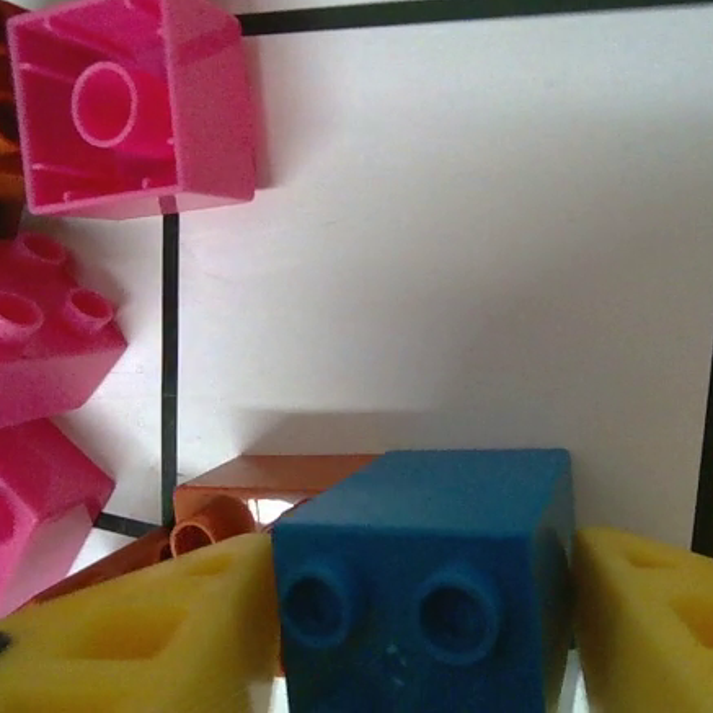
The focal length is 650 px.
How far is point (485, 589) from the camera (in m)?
0.071
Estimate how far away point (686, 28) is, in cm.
9.2
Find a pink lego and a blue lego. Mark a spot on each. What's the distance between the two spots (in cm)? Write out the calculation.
Pink lego: at (134, 97), depth ≈ 9.9 cm
Blue lego: at (423, 573), depth ≈ 7.5 cm
Gap across the image ≈ 7.8 cm
Depth gap = 9.9 - 7.5 = 2.4 cm
Distance = √(gap across the image² + depth gap²) = √(7.8² + 2.4²) = 8.2 cm
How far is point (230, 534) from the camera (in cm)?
10.9
